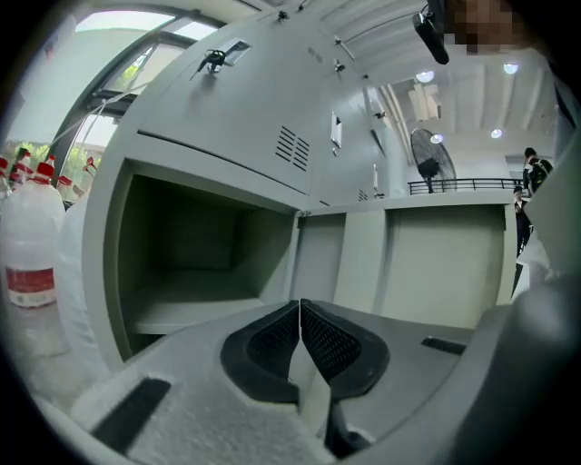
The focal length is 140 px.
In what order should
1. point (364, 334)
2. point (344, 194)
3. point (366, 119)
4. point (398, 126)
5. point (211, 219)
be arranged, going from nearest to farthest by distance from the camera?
1. point (364, 334)
2. point (344, 194)
3. point (211, 219)
4. point (366, 119)
5. point (398, 126)

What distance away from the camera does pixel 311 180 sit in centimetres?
24.0

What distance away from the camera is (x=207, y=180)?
0.432 feet

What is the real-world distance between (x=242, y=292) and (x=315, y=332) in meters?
0.296

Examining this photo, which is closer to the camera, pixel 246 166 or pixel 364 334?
pixel 364 334

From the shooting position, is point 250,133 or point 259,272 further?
point 259,272

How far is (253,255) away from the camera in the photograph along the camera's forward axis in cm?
35.1

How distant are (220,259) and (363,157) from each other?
61.0cm

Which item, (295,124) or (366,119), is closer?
(295,124)

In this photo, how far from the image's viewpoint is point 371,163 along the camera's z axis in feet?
1.579

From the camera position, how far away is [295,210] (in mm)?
226

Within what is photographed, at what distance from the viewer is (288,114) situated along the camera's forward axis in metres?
0.200

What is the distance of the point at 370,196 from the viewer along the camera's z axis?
17.90 inches

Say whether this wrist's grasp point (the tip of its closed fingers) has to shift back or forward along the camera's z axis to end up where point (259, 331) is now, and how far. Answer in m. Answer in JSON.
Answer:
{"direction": "back", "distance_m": 0.047}

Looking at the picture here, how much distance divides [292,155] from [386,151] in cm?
83.1

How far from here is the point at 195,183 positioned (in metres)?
0.134

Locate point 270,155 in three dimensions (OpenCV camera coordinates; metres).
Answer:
(-0.038, -0.113, 0.180)

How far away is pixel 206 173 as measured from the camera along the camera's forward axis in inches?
5.04

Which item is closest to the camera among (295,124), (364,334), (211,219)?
(364,334)

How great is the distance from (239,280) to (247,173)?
331 millimetres

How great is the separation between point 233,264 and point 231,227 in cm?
12.5

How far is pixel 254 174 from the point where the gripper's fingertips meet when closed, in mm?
155

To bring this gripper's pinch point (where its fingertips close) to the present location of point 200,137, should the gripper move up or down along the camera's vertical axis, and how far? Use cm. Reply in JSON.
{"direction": "up", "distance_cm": 16.3}

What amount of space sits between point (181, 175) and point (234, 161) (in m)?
0.064

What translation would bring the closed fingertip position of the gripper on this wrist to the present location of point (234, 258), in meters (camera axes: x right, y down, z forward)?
(-0.210, 0.027, 0.314)

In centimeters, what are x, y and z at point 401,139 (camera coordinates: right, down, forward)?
(377.6, -339.7, 359.5)

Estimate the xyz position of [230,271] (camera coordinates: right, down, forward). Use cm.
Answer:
(-22.5, 12.7, 43.2)
